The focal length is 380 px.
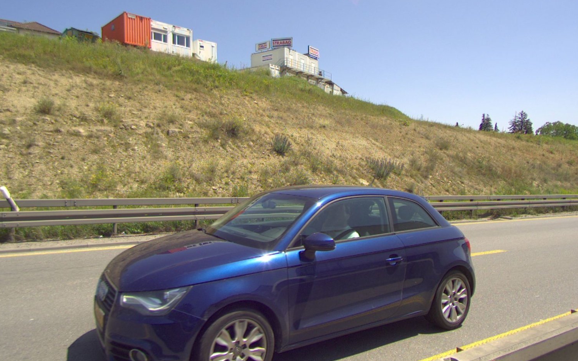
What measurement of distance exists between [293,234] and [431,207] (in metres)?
1.65

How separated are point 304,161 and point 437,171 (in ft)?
32.2

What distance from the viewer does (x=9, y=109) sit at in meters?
14.1

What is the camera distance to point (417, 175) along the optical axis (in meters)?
22.3

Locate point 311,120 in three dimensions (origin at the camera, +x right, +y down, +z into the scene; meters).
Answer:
(1.31, -3.51, 23.30)

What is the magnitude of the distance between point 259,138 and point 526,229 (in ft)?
39.3

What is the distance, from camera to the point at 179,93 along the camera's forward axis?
20.2 m

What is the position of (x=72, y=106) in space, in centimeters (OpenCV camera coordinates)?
(-926, -302, 1568)

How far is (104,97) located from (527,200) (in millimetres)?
20325

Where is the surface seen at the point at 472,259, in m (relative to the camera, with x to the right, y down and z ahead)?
(1.93, 0.80, 4.14)

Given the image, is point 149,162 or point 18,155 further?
point 149,162

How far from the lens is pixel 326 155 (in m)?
20.6

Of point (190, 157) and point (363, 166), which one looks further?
point (363, 166)

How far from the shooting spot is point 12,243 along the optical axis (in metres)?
7.19

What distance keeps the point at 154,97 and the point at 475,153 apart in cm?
2391

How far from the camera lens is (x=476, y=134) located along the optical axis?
113ft

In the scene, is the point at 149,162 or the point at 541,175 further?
the point at 541,175

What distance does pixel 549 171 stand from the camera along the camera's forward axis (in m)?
32.2

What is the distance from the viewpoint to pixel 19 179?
11.4 meters

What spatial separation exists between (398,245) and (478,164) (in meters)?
27.3

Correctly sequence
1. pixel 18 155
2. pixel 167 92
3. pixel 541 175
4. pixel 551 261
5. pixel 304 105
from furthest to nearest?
pixel 541 175 → pixel 304 105 → pixel 167 92 → pixel 18 155 → pixel 551 261

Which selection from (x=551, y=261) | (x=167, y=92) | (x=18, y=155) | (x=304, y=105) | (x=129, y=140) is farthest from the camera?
(x=304, y=105)

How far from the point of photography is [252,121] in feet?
67.9
